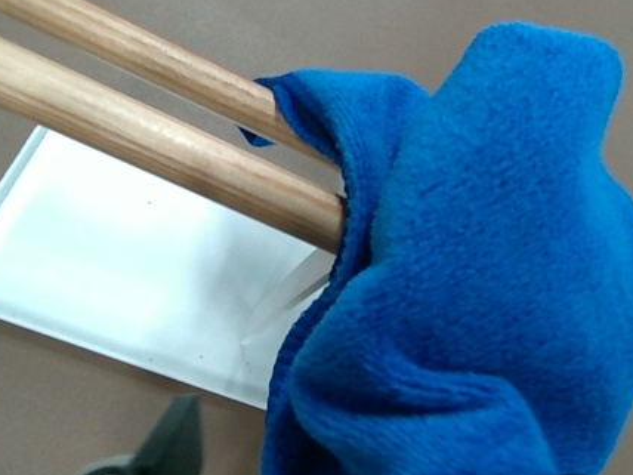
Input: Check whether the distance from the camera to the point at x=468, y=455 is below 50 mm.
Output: No.
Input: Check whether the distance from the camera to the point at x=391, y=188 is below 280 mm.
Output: Yes.
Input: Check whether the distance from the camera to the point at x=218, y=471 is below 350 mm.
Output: Yes.
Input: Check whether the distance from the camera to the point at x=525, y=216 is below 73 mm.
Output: No.
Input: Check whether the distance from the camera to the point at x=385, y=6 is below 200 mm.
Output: No.
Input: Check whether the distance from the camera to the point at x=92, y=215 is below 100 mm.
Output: No.
